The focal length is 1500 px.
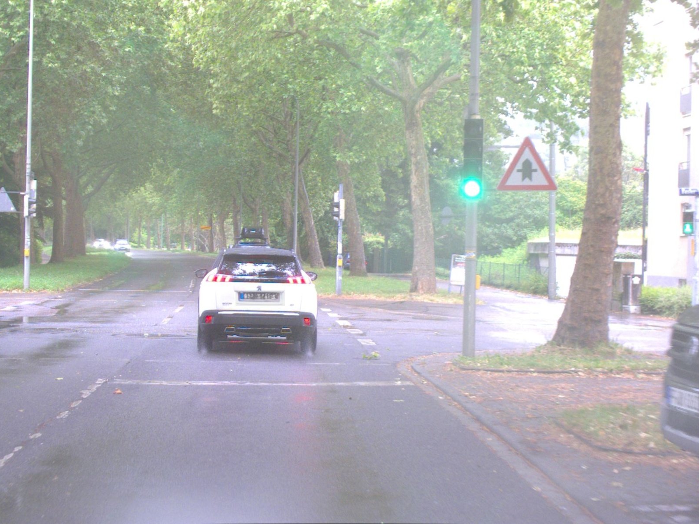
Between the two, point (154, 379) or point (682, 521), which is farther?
point (154, 379)

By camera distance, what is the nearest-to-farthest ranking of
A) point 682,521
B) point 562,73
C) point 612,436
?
1. point 682,521
2. point 612,436
3. point 562,73

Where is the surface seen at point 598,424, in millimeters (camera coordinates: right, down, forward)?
(1992, 1287, 12004)

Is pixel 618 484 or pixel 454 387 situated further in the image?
pixel 454 387

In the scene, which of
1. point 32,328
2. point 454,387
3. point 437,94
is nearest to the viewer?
point 454,387

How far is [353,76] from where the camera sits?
5066 cm

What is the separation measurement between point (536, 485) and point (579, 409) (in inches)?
178

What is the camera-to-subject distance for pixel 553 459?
1082cm

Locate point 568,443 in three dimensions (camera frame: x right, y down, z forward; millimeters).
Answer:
(1724, 1422, 11808)

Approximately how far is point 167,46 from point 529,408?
140 feet

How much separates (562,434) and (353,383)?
522 centimetres

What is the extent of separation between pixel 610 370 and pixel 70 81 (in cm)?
3290

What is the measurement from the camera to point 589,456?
10922mm

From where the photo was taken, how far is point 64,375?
689 inches

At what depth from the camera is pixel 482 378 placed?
17673mm

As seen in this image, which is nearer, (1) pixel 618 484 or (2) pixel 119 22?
(1) pixel 618 484

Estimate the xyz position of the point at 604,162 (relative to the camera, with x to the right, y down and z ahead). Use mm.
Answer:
(3672, -1420, 21579)

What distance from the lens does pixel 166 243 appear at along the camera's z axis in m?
21.1

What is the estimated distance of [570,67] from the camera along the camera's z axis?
38.5 metres

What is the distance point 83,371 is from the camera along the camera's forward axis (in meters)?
18.5

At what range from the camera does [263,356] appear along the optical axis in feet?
69.7

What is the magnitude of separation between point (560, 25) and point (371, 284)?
14.0 meters

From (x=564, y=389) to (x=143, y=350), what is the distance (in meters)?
7.36
